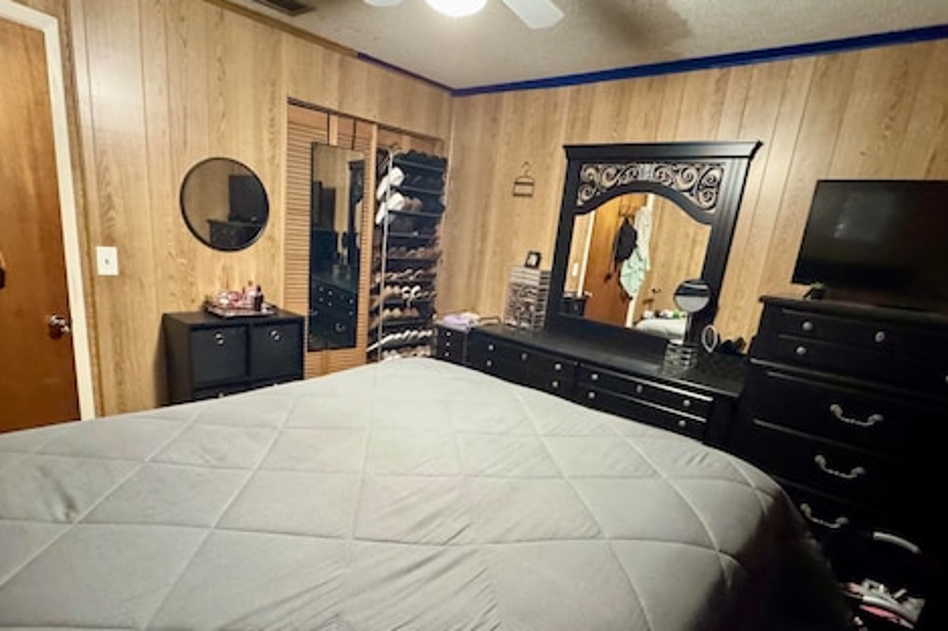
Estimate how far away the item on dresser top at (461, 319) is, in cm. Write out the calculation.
Opposite edges: (437, 320), (480, 320)
Real size ≈ 33.0 cm
Size in pixels = 480 - 437 = 43 px
Focal length ≈ 490 px
Depth = focal length * real size / size in pixels = 490 * 33.0 / 43 = 376.0 cm
